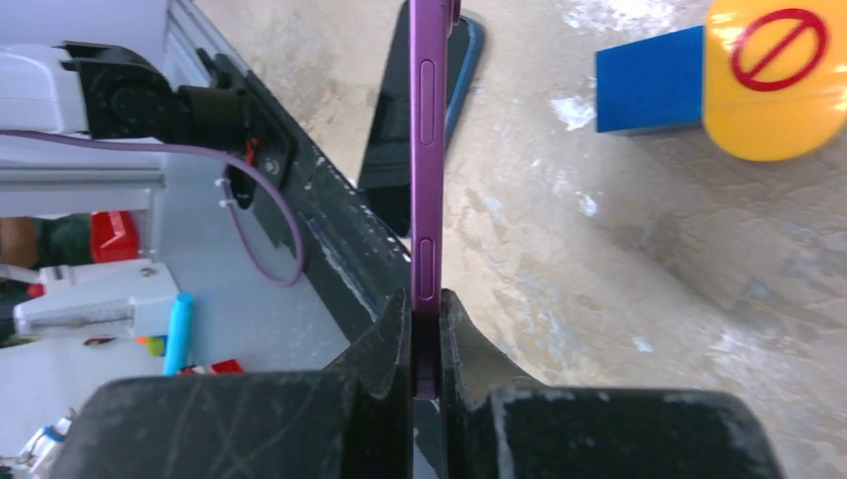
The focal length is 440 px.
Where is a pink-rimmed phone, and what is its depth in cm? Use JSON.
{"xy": [427, 202], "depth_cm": 10.4}
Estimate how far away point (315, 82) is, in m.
0.375
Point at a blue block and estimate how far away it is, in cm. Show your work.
Location: (648, 69)
Endpoints: (598, 80), (702, 79)
Apparent span = √((702 - 598)² + (80 - 79)²) = 104 px
Real span ≈ 3.7 cm
Distance from the camera = focal length × real span / apparent span = 440 × 3.7 / 104 = 15.7 cm
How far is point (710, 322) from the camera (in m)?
0.183
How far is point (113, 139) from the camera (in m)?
0.361
